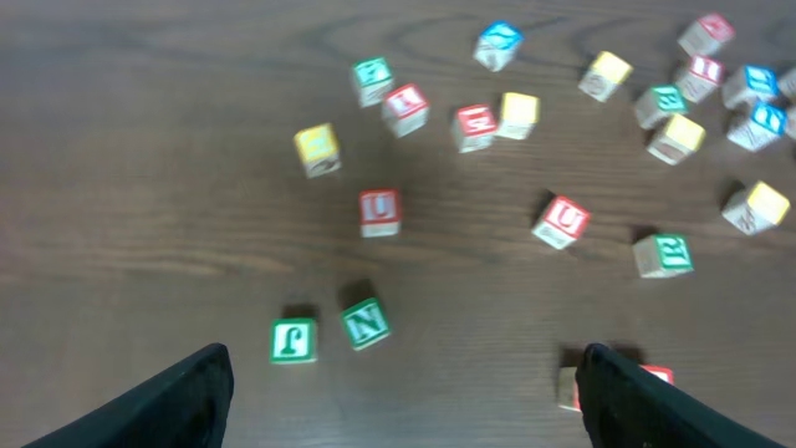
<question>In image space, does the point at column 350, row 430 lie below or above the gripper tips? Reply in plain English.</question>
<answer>In the shot, the point at column 350, row 430 is below the gripper tips.</answer>
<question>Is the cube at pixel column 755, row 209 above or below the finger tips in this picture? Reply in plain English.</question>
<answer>The cube at pixel column 755, row 209 appears above the finger tips in the picture.</answer>
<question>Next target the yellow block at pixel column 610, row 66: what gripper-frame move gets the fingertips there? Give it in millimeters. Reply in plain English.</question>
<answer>207 millimeters to the right, 38 millimeters up and 356 millimeters forward to get there.</answer>
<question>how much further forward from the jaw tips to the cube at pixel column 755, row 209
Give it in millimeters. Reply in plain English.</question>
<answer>Something like 254 millimeters.</answer>
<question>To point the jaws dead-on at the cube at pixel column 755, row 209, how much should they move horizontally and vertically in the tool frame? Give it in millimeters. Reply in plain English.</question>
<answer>The alignment correction needed for the cube at pixel column 755, row 209 in gripper coordinates is 314 millimeters to the right and 71 millimeters down.</answer>
